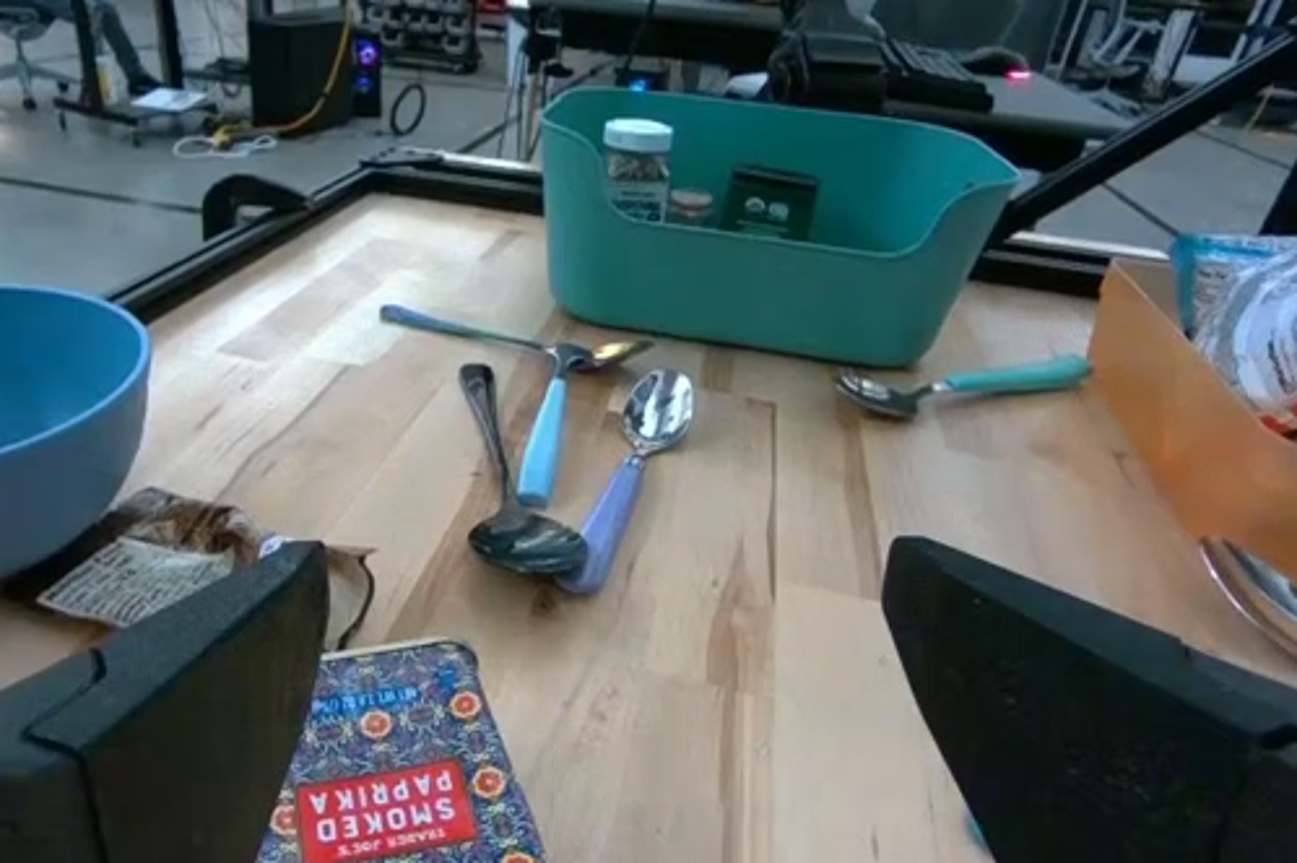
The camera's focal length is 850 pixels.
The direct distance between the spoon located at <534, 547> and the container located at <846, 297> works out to 273 millimeters.
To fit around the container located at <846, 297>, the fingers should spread 247 millimeters.
